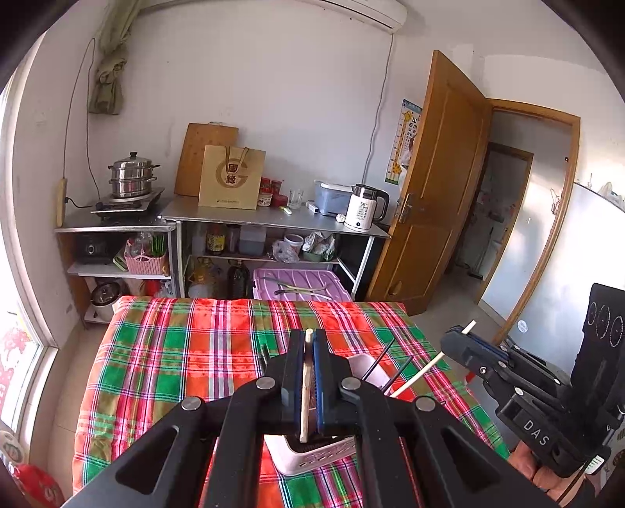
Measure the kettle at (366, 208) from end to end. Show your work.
Real size: about 23.6 cm
Opposite edges: (362, 231), (371, 187)
Apparent size = sqrt((371 - 362)^2 + (231 - 187)^2) = 45 px
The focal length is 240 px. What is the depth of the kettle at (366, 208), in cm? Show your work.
Distance = focal length * real size / apparent size = 240 * 23.6 / 45 = 125.9 cm
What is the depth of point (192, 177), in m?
1.198
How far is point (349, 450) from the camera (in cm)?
28.7
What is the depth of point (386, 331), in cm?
58.7
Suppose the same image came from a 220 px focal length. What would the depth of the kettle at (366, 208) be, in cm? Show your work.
Distance = focal length * real size / apparent size = 220 * 23.6 / 45 = 115.4 cm
